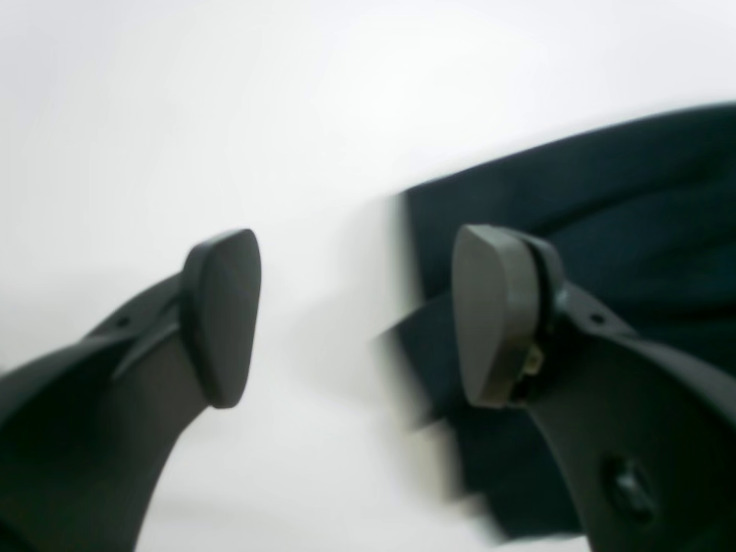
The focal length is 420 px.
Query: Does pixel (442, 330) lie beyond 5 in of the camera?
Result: yes
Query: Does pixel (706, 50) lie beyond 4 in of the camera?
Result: yes
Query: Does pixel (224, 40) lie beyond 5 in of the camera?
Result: yes
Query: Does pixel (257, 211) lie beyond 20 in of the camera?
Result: no
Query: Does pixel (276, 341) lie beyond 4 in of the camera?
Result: yes
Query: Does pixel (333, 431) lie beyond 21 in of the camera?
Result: no
